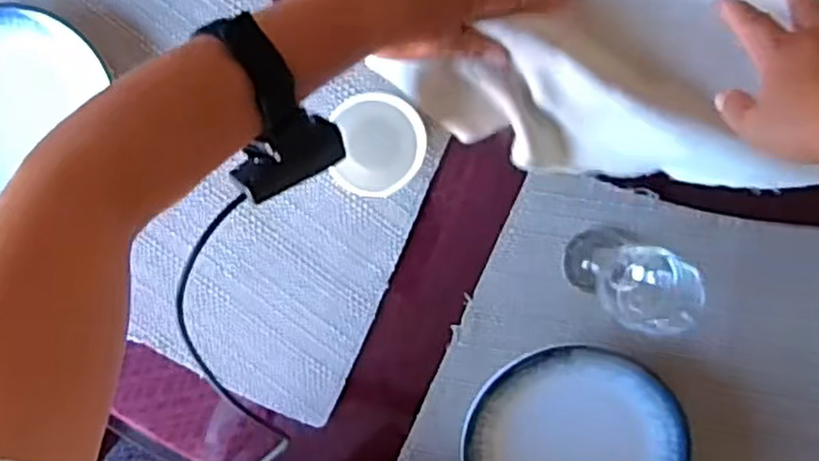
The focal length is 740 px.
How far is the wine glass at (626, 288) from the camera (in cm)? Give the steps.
Edges: (564, 252), (703, 312)
Physical size ~ 10.9 cm
Size in the image = sqrt((703 - 564)**2 + (312 - 252)**2) = 151 px
Distance from the camera = focal length * physical size / size in the image = 740 * 10.9 / 151 = 53.4 cm
